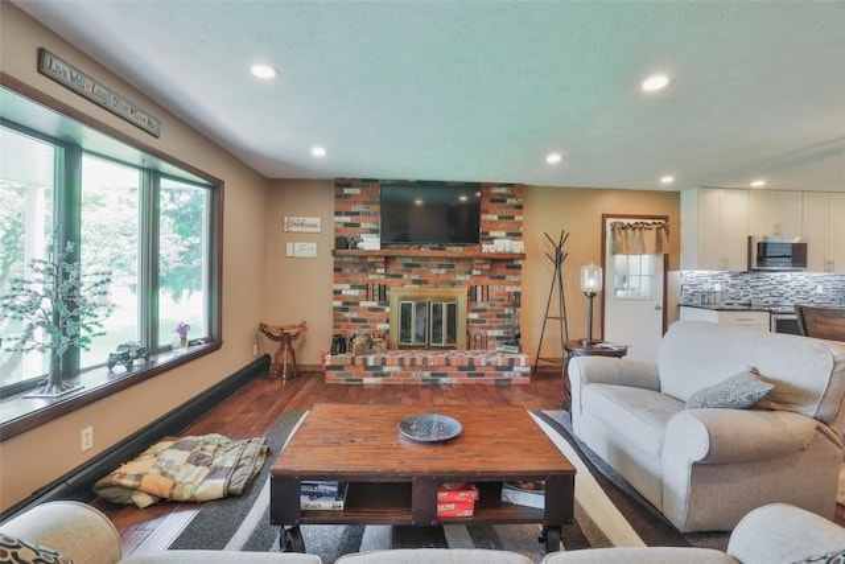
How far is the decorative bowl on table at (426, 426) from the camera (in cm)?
172.1
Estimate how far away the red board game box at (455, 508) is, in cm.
141.1
